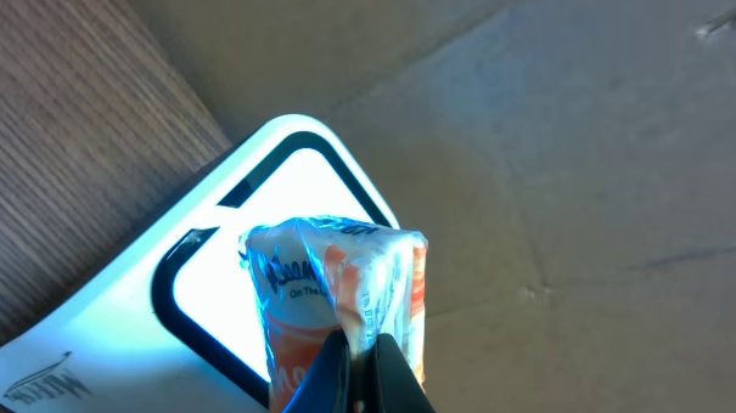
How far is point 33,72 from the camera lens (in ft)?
0.525

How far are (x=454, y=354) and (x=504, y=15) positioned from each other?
0.213m

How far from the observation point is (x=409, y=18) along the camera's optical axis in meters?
0.184

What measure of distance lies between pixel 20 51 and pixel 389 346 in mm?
189

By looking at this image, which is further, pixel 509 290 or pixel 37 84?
pixel 509 290

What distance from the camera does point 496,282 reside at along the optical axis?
0.235 metres

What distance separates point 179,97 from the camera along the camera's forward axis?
0.212 metres

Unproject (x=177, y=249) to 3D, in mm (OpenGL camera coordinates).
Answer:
(-53, -12, -109)

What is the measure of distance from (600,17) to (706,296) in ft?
0.487

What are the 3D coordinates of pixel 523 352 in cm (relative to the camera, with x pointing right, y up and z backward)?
(10.0, -9.4, -25.3)

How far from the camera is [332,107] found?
21.7 centimetres

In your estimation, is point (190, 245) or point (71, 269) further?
point (71, 269)

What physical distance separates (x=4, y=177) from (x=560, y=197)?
0.773 feet

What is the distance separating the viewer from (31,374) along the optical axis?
108mm

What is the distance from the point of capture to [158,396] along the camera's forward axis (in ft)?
0.373

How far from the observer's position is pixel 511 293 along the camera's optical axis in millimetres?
235

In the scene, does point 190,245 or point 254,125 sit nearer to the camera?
point 190,245
